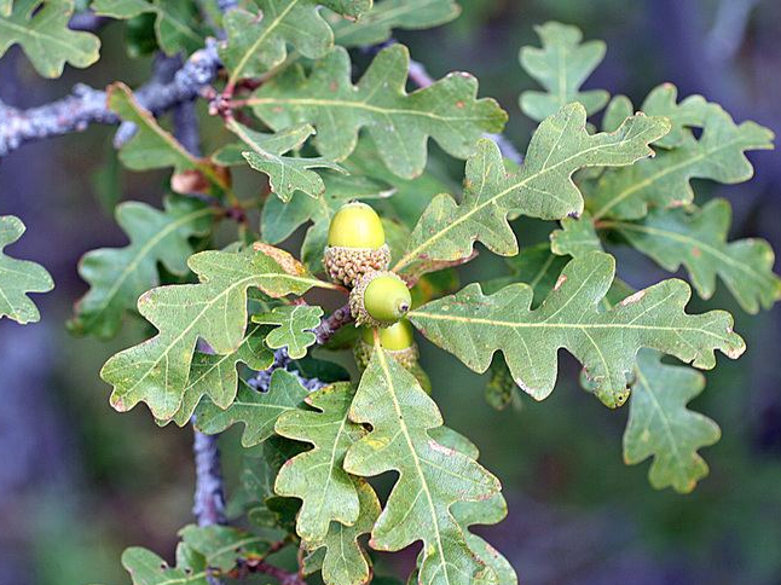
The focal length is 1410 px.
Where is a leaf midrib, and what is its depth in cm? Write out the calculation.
Pixel: (496, 197)
Edge pixels: (392, 270), (631, 139)
Size in the image = √((631 - 392)² + (270 - 139)²) = 273 px
True size ≈ 6.3 cm
Distance = focal length × true size / size in the image = 1410 × 6.3 / 273 = 32.5 cm
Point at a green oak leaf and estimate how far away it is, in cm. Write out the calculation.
Pixel: (576, 329)
Edge pixels: (411, 319), (742, 341)
Size in the image = √((742 - 411)² + (341 - 319)²) = 332 px
True size ≈ 7.4 cm
Distance = focal length × true size / size in the image = 1410 × 7.4 / 332 = 31.4 cm
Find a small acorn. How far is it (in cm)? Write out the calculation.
Pixel: (356, 244)
Edge pixels: (347, 285), (363, 203)
Size in the image = √((363 - 347)² + (285 - 203)²) = 84 px
True size ≈ 1.9 cm
Distance = focal length × true size / size in the image = 1410 × 1.9 / 84 = 31.9 cm
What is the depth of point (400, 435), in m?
0.31
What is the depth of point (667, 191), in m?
0.37
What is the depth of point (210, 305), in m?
0.31
